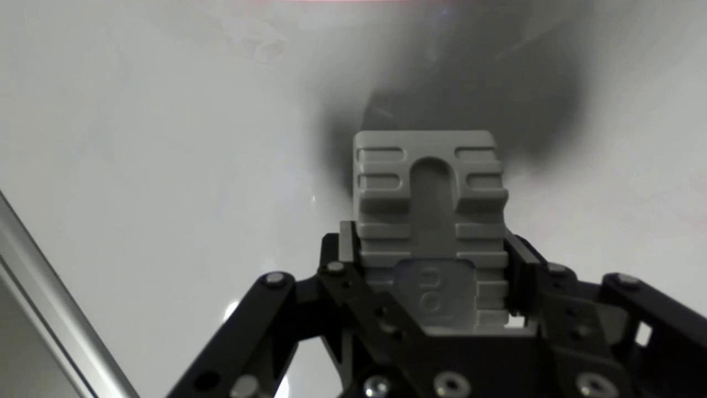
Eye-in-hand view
**Question:** The grey ribbed eraser @ (430,215) from the spot at (557,93), distance (centimeters)?
**Answer:** 11.0

**Question:** Depth to the grey ribbed eraser @ (430,215), please. Give it in centimeters.
**Answer:** 14.5

**Question:** Report the point-to-point distance between the spot at (411,105) and the spot at (523,90). Give it in centimeters.
**Answer:** 5.6

**Question:** When you look at this picture and think about how far things are from the camera, which would you say is nearer, the spot at (523,90) or the spot at (212,307)?
**Answer:** spot at (523,90)

**Question:** Give me the depth of the spot at (557,93). Give it in centimeters.
**Answer:** 20.2

